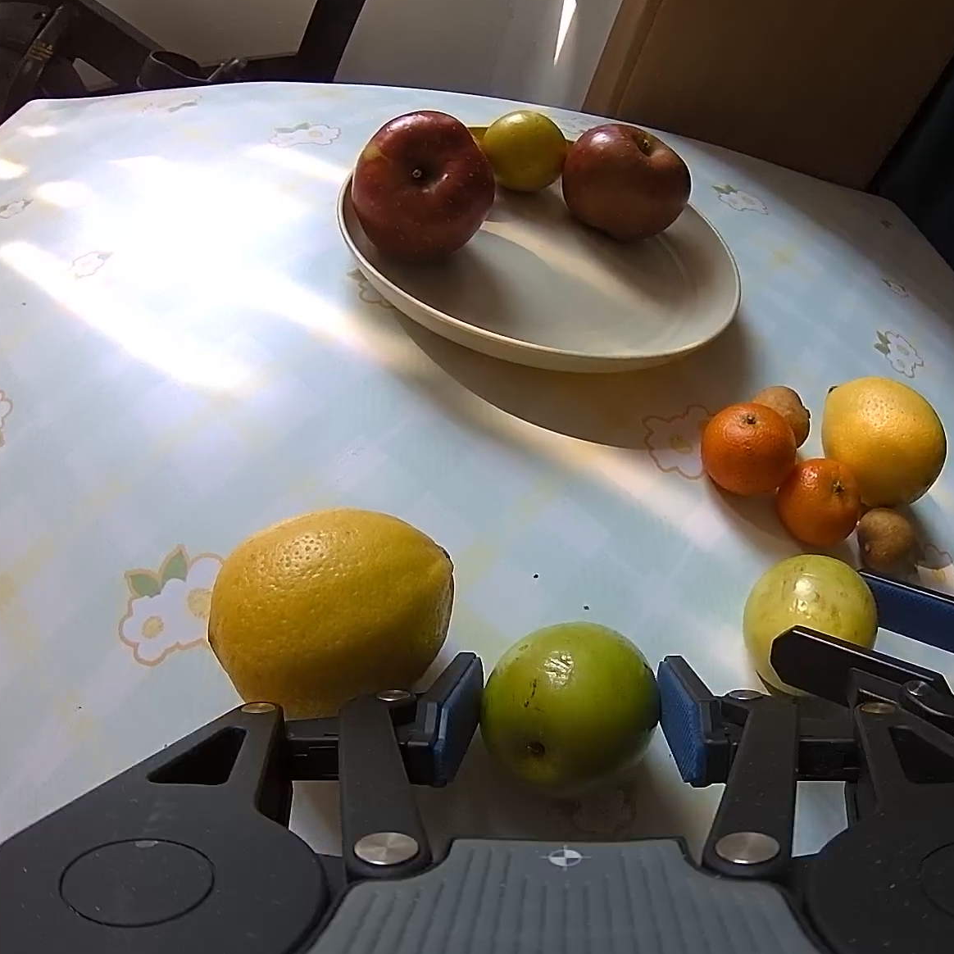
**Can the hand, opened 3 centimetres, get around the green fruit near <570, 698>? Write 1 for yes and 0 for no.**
0

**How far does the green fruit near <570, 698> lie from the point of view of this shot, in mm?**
About 125 millimetres.

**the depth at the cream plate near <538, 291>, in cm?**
It's 26.3 centimetres away.

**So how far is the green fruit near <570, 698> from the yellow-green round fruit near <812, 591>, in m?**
approx 0.095 metres

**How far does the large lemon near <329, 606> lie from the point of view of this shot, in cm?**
About 12.2 centimetres from the camera.

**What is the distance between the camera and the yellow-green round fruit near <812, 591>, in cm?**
Looks like 18.0 centimetres.

